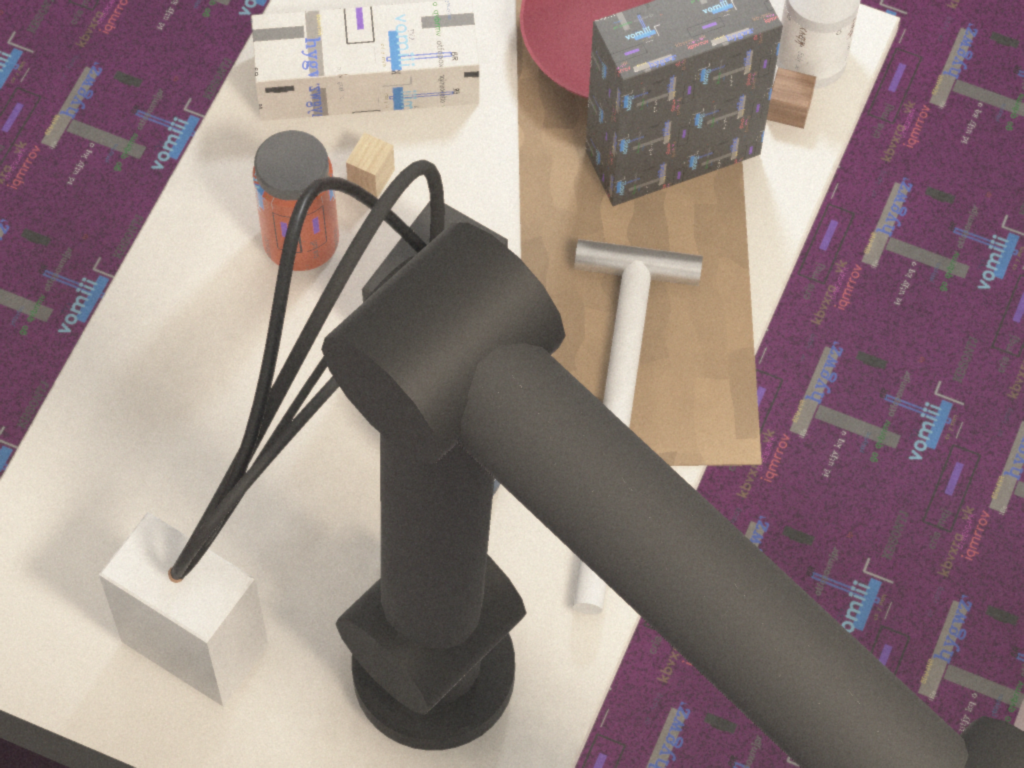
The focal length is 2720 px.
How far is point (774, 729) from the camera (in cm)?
158.5
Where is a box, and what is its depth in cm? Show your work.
Pixel: (678, 91)
Edges: (588, 103), (769, 103)
Span in pixels = 769 - 588 = 181 px
True span ~ 15.8 cm
Distance = focal length * true span / span in pixels = 2720 * 15.8 / 181 = 237.4 cm
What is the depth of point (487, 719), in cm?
217.7
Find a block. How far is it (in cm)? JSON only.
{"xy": [371, 164], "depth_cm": 239.2}
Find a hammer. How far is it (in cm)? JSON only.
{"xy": [626, 345], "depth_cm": 233.1}
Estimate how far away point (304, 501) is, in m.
2.29
